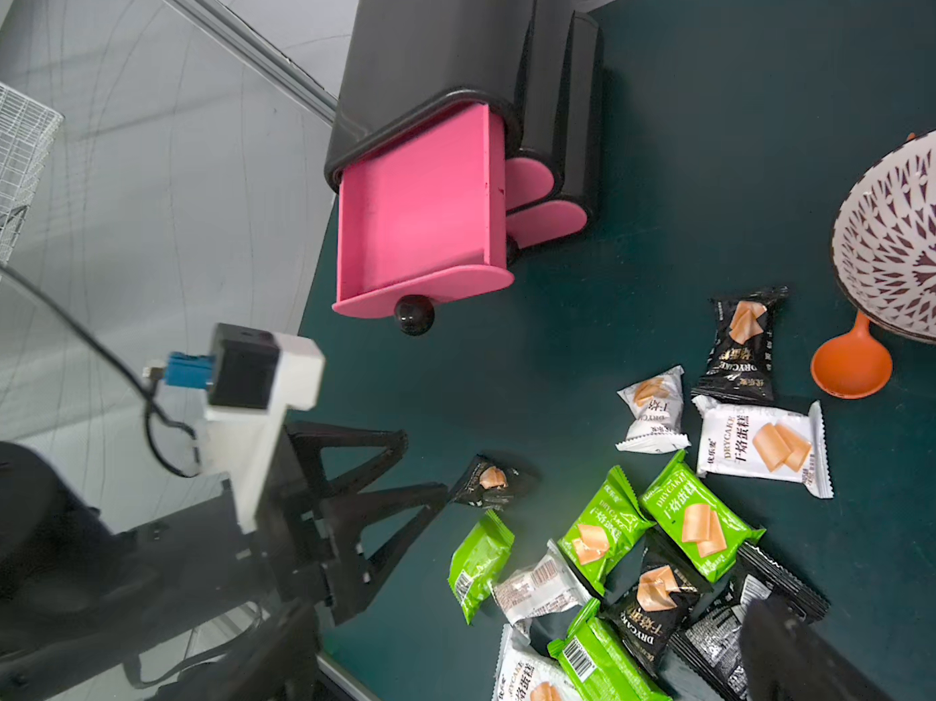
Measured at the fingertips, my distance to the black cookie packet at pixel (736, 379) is 28 cm.
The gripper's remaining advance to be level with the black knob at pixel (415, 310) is 30 cm.
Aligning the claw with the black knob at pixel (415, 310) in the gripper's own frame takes 9 cm left and 3 cm down.
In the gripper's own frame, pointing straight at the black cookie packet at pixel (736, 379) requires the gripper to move down.
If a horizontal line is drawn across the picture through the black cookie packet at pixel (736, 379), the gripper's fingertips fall below it.
